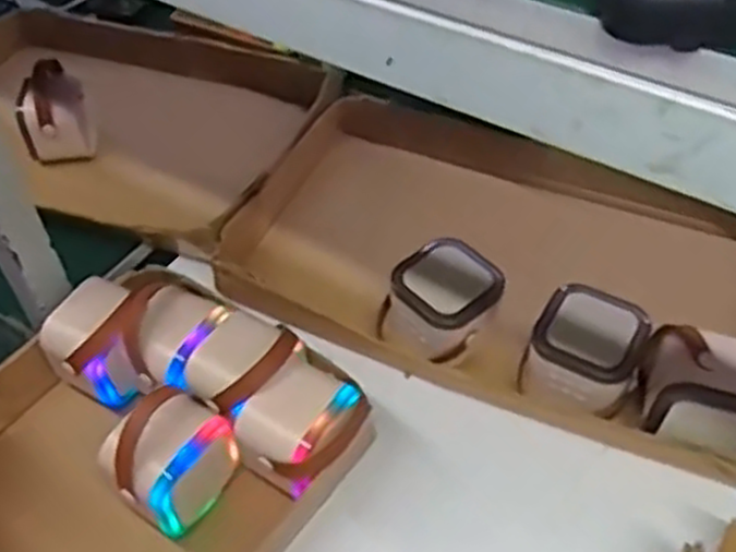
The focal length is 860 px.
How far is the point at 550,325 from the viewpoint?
0.738m

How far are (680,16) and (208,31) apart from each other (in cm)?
88.9

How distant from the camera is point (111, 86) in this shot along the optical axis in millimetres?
1025

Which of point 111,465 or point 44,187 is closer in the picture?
point 111,465

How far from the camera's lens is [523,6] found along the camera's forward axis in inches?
12.63

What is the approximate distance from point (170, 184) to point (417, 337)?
0.424 meters

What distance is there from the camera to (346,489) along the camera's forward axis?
0.729 metres

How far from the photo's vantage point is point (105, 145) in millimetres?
1011

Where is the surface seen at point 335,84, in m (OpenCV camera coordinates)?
(-0.039, -0.226, 1.005)

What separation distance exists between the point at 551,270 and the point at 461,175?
0.477ft

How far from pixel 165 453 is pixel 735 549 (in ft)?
1.402

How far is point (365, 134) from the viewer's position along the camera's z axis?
97.8 cm

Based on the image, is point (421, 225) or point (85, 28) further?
point (85, 28)

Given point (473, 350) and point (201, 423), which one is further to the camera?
point (473, 350)

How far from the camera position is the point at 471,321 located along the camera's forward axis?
0.770 meters

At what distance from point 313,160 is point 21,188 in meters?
0.353

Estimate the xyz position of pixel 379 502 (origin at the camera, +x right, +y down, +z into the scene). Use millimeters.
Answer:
(9, 187, 720)

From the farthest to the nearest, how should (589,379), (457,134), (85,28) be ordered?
(85,28) > (457,134) > (589,379)

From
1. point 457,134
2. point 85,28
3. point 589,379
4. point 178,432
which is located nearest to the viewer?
point 178,432

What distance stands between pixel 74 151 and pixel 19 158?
64 mm

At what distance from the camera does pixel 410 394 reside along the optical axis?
0.780m

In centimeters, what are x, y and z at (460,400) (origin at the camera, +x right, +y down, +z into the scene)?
(8.1, 11.0, 77.1)

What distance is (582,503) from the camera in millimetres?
708
